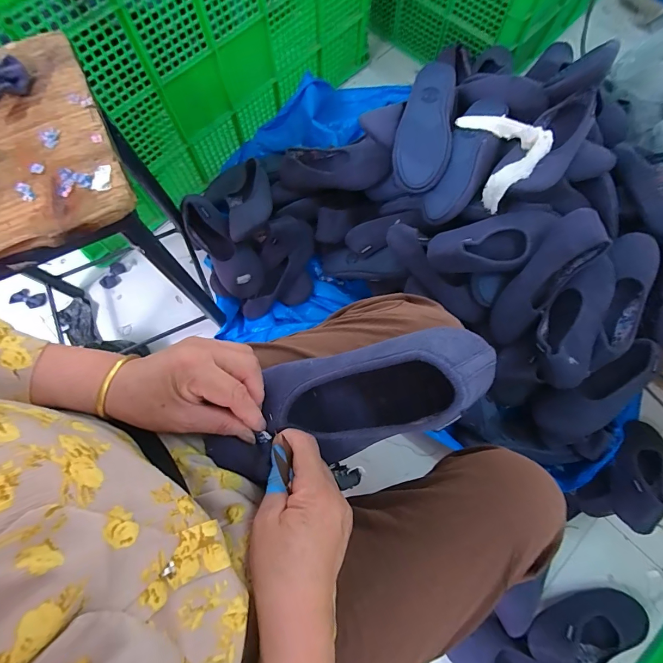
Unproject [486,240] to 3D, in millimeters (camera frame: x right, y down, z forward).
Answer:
(285, -167, 668)

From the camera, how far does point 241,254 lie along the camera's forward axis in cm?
80.5

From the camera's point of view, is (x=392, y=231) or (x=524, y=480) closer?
(x=524, y=480)

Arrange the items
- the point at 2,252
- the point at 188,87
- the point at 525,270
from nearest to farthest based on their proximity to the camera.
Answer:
the point at 2,252, the point at 525,270, the point at 188,87

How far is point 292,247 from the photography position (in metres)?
0.833

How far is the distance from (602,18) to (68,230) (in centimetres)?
171.3

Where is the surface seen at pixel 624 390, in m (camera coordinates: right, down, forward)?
(0.514, 0.103, 0.640)

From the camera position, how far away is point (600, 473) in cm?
71.7

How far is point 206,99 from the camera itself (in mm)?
824

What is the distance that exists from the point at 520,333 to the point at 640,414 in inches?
15.63

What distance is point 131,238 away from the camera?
0.472 meters

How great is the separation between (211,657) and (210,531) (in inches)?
2.55

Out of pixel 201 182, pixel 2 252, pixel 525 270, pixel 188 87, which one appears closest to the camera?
pixel 2 252

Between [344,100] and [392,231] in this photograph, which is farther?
[344,100]

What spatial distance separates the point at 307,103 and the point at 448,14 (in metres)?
0.445

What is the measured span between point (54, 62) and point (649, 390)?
1.240 metres

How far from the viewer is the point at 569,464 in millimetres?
744

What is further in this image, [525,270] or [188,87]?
[188,87]

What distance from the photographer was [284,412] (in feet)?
1.014

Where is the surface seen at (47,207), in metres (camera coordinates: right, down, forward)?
(-0.308, -0.134, 0.395)

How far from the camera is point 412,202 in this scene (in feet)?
2.488

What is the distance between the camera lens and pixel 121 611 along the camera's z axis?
6.62 inches

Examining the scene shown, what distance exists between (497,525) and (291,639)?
20.5 cm
